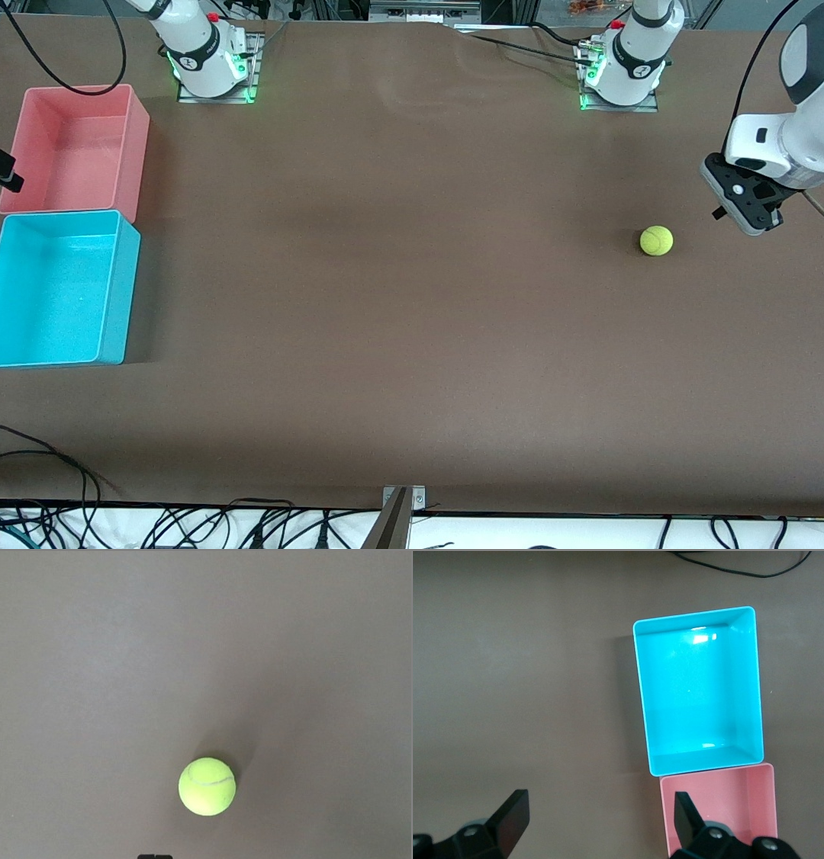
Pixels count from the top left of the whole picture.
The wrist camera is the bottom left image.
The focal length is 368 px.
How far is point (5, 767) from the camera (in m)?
0.45
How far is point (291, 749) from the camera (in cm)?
46.2
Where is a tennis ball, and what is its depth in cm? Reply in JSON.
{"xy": [207, 786], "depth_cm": 41.4}
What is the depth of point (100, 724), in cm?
44.3
